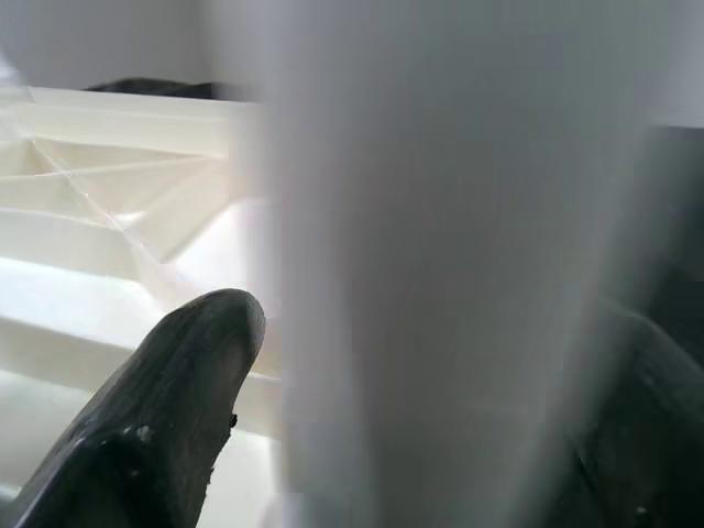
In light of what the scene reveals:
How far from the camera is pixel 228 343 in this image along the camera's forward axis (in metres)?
0.079

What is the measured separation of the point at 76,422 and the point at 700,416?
0.265ft

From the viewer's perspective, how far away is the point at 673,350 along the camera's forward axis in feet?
0.230

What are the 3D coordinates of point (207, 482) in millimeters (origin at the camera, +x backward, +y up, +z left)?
(-72, -37, 24)

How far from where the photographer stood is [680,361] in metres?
0.067

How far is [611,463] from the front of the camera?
0.069m

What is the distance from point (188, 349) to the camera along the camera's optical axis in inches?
2.66

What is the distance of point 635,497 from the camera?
69mm

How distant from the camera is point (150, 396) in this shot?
0.061 m

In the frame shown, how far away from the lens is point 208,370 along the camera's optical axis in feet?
0.234

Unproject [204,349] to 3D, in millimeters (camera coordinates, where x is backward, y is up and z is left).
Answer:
(-71, -15, 24)

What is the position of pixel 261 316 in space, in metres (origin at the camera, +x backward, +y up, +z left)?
(-0.098, -0.013, 0.020)

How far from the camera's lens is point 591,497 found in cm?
8.5

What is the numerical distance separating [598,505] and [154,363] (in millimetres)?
78
